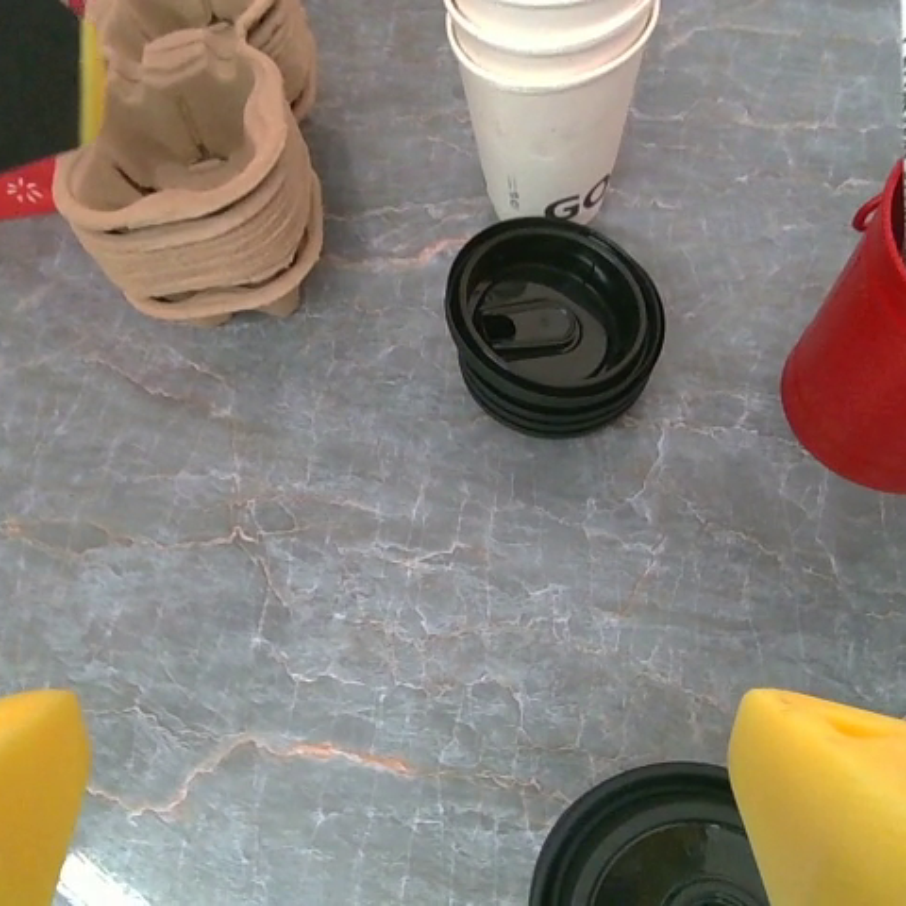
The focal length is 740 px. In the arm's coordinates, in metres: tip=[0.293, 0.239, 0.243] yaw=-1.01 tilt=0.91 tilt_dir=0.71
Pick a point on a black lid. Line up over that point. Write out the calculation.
Black lid: pixel (555, 316)
Going straight down, the gripper lands at: (510, 771)
Error right in the image ≈ 0.034 m
Error up in the image ≈ 0.180 m
Image right, in the arm's axes = (cos(yaw), sin(yaw)) = (cos(-1.01), sin(-1.01)) = (0.532, -0.847)
Image up, in the arm's axes = (-sin(yaw), cos(yaw)) = (0.847, 0.532)
Move = error right × image right + error up × image up = 0.034 × (0.532, -0.847) + 0.180 × (0.847, 0.532) = (0.171, 0.067) m
Target = tip + move = (0.293, 0.239) + (0.171, 0.067) = (0.464, 0.306) m
Distance to move = √(0.171² + 0.067²) = 0.184 m
Lined up before the move (within 0.02 m)? 0.184 ≥ 0.02, so no
